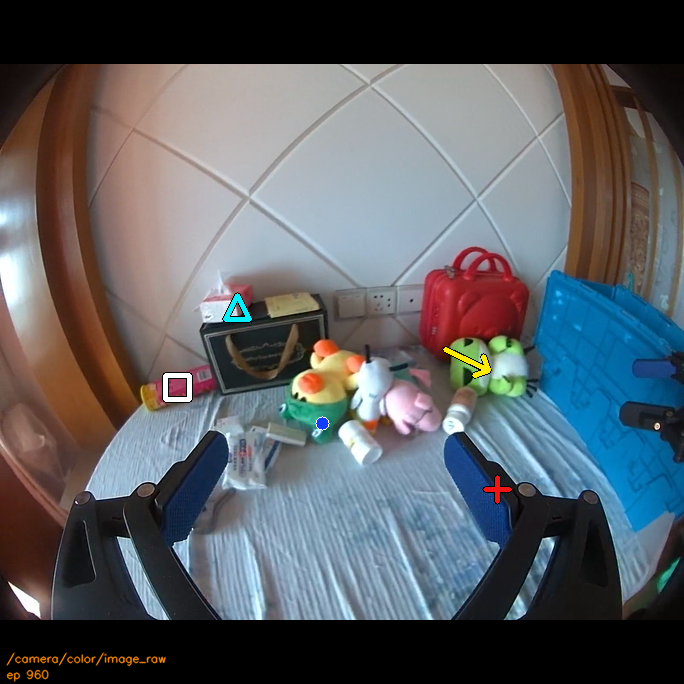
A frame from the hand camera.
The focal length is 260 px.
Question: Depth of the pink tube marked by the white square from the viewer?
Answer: The pink tube marked by the white square sits about 0.549 meters away.

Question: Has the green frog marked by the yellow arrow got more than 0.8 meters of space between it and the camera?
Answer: no

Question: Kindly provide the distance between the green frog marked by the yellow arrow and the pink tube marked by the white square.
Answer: I'd say 0.721 meters.

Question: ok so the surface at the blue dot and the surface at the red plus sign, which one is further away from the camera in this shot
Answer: That would be the surface at the blue dot.

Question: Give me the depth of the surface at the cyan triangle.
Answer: Maybe 0.502 meters.

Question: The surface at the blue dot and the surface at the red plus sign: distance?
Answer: It's about 0.415 meters.

